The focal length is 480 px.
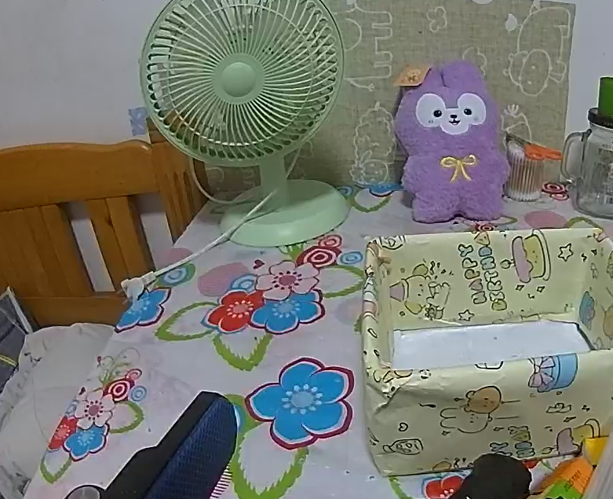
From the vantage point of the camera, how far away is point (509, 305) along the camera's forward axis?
37.9cm

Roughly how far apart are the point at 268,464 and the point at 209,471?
24.1 centimetres

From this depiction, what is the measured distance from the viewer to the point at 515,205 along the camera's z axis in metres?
0.616

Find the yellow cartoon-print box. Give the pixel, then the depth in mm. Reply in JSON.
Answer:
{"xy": [508, 328], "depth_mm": 385}

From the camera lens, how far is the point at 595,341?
33.9cm

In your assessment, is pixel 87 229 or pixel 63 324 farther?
pixel 63 324

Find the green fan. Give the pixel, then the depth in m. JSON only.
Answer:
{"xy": [244, 100], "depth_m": 0.469}

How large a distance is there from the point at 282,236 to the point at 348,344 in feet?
0.694

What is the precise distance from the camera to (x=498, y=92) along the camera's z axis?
634 mm

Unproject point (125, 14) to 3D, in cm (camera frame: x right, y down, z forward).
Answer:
(-30.6, -35.6, 65.9)

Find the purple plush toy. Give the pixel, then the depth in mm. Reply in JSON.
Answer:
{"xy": [448, 152], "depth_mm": 568}

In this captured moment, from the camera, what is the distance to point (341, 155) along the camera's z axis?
721 mm

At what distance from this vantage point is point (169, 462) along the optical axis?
0.086 meters

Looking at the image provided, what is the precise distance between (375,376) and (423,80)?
1.566 ft

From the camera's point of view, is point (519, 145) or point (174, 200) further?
point (174, 200)

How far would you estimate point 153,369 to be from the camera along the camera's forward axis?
0.418 m

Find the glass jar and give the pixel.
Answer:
[605, 160]

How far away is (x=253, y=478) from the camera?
0.306 metres

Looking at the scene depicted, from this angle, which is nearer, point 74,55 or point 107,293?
point 74,55

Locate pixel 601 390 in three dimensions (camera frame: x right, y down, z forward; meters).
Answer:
(0.167, 0.084, 0.233)

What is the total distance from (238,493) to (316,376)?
0.125 m
